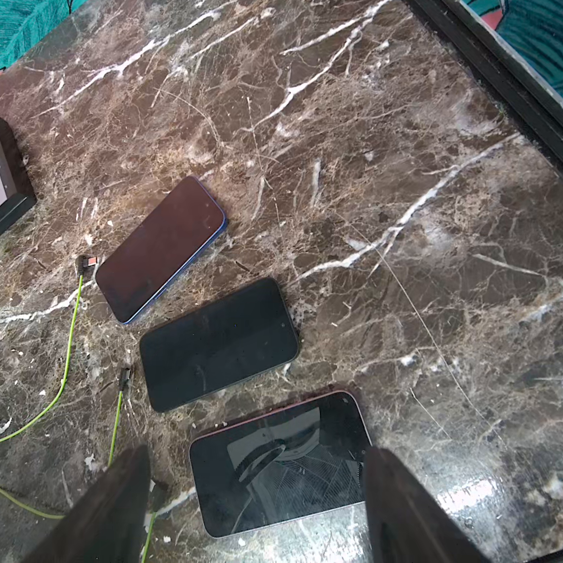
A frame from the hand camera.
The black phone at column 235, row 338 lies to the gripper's left.
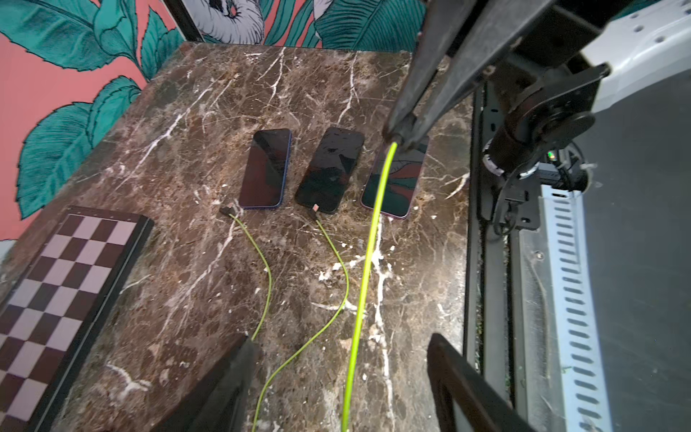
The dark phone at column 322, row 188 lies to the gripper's left.
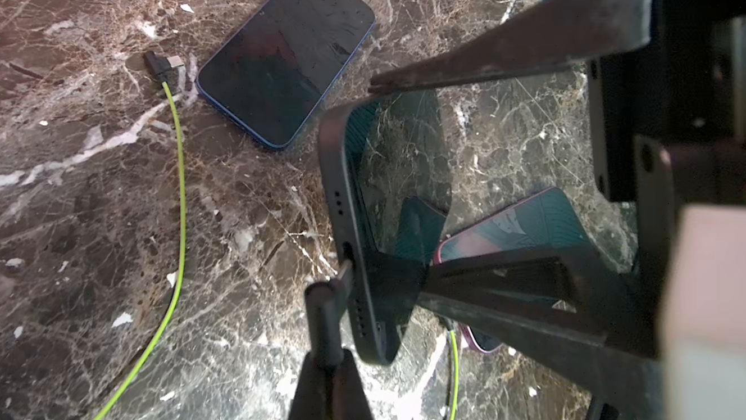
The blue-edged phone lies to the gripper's left.
